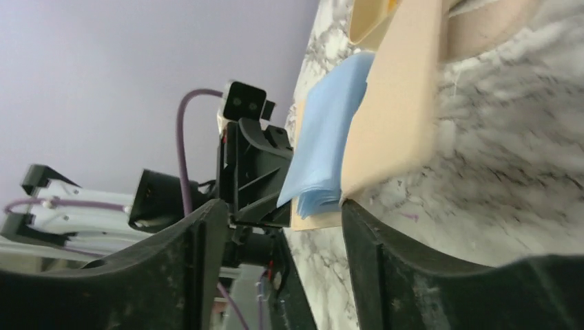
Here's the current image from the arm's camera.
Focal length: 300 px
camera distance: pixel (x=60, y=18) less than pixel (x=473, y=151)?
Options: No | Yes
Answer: No
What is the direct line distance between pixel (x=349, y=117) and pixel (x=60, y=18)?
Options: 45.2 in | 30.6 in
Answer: 30.6 in
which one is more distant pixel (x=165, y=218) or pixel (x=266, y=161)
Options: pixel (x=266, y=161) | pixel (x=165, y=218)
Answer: pixel (x=165, y=218)
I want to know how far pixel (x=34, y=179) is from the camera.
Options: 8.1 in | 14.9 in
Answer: 14.9 in
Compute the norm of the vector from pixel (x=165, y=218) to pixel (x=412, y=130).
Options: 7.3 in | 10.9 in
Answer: 10.9 in
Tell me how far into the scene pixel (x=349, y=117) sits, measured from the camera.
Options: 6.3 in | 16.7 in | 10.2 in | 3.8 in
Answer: 6.3 in
